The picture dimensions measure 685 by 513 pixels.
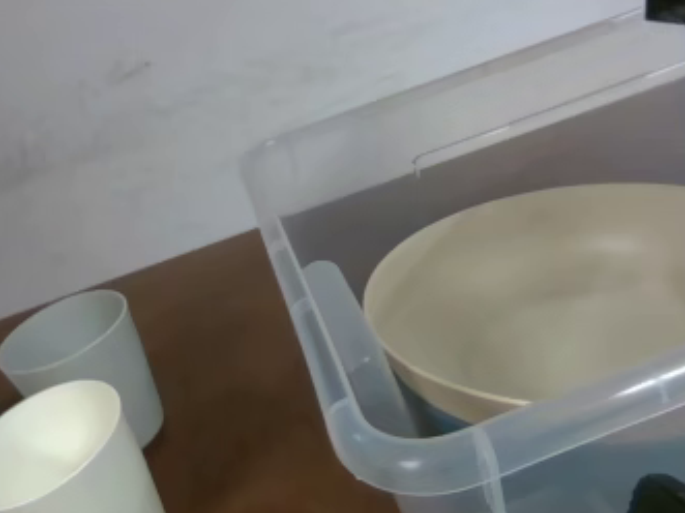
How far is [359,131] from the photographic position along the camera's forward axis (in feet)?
1.26

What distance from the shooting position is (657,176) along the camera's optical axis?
1.460 feet

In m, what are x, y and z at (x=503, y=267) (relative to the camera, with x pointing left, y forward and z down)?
(-0.091, 0.385, 0.007)

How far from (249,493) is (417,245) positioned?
0.16m

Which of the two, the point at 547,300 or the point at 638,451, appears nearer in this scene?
the point at 638,451

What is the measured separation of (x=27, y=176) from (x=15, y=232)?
53 mm

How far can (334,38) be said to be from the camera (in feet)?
1.87

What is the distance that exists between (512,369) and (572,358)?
0.03 m

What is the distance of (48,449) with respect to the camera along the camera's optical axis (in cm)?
31.4

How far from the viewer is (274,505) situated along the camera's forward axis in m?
0.33

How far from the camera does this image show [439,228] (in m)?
0.38

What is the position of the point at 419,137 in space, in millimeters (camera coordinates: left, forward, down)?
(-44, 395, -69)

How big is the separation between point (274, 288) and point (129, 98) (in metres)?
0.20

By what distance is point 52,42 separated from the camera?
0.52 metres

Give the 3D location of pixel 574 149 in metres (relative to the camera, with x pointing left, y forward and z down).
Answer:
(-0.143, 0.424, -0.066)

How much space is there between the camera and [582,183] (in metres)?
0.43

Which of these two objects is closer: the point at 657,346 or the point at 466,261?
the point at 657,346

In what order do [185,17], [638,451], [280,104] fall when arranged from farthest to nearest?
[280,104]
[185,17]
[638,451]

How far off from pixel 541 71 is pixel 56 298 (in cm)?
46.0

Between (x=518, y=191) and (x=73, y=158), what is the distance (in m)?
0.37

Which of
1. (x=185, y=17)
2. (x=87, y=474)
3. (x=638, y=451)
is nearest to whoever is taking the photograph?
(x=638, y=451)

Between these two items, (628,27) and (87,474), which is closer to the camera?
(87,474)

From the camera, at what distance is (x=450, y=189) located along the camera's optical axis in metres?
0.41
